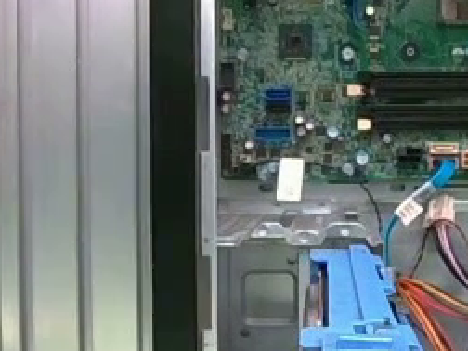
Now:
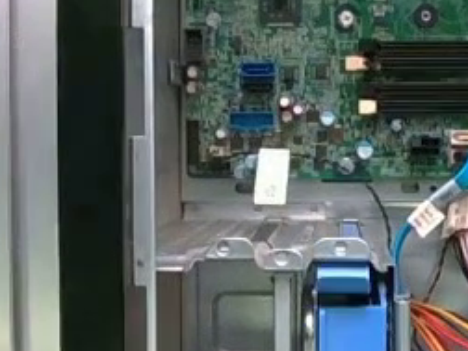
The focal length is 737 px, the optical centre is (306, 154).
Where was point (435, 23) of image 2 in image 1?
[417, 57]
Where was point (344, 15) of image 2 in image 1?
[346, 51]
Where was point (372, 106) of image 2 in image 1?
[368, 123]
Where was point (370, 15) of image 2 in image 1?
[366, 51]
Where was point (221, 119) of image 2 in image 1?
[249, 133]
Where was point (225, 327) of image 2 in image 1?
[251, 299]
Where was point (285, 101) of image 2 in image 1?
[299, 119]
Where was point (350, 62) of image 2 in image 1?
[350, 88]
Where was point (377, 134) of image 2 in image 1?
[372, 145]
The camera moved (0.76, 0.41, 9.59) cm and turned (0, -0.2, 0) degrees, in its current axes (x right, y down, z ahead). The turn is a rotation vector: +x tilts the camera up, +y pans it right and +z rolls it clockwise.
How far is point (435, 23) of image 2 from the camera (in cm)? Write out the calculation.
Same point in image 1: (417, 57)
Lens distortion: small
Without the rotation = (417, 57) rotated by (0, 0.2, 0) degrees = (420, 57)
Disparity in y = 57 - 23 = 34 px
Pixels from centre = 57 - 154 = -97 px
Depth = (focal length * move down - pixels from centre * move ahead) / disparity = (737 * 0.41 - (-97) * 9.59) / 34 = (302.17 - (-930.23)) / 34 = 1232.4 / 34 = 36.2 cm
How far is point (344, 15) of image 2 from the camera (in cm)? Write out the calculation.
Same point in image 1: (346, 51)
Lens distortion: small
Without the rotation = (346, 51) rotated by (0, 0.2, 0) degrees = (349, 51)
Disparity in y = 51 - 15 = 36 px
Pixels from centre = 51 - 154 = -103 px
Depth = (focal length * move down - pixels from centre * move ahead) / disparity = (737 * 0.41 - (-103) * 9.59) / 36 = (302.17 - (-987.77)) / 36 = 1289.94 / 36 = 35.8 cm
